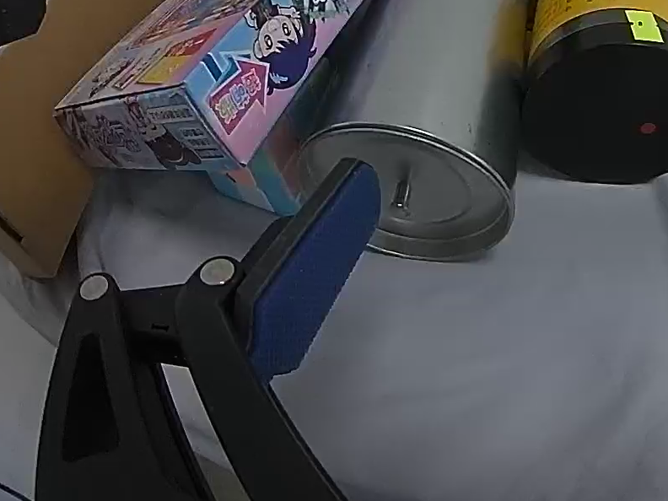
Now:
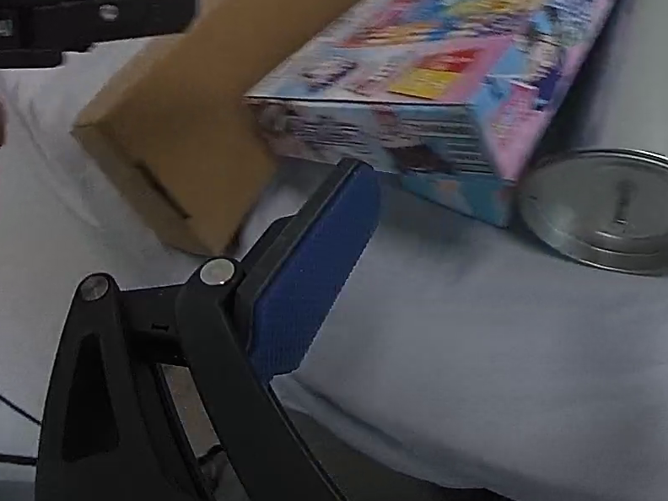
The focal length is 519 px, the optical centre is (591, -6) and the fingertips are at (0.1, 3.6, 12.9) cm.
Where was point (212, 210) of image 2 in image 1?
[42, 231]
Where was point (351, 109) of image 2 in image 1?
[112, 105]
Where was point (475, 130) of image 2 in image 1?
[193, 111]
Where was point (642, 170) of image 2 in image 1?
[405, 146]
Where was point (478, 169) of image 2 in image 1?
[212, 154]
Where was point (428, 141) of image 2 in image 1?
[169, 129]
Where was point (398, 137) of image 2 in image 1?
[149, 129]
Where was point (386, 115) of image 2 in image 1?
[134, 106]
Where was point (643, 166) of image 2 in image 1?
[399, 141]
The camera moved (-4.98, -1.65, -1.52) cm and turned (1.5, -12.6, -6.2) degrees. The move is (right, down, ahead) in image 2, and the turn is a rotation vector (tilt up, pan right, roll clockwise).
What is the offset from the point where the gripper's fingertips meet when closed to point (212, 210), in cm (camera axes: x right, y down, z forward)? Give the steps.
Match in image 1: (42, 231)
Lens distortion: too large to triangulate
Depth ~ 15.6 cm
Right of the camera ~ -15.5 cm
Down from the camera ~ 8.9 cm
From the fingertips = (right, down, depth) - fingertips = (-15.5, 8.9, 15.6) - (0.1, 3.6, 12.9) = (-15.6, 5.3, 2.7) cm
Between the fingers? no
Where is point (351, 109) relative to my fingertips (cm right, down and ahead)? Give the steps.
Match in image 1: (112, 105)
Lens distortion: too large to triangulate
Depth ~ 14.9 cm
Right of the camera ~ -7.6 cm
Down from the camera ~ 3.6 cm
From the fingertips = (right, down, depth) - fingertips = (-7.6, 3.6, 14.9) - (0.1, 3.6, 12.9) = (-7.7, 0.0, 2.0) cm
Between the fingers? no
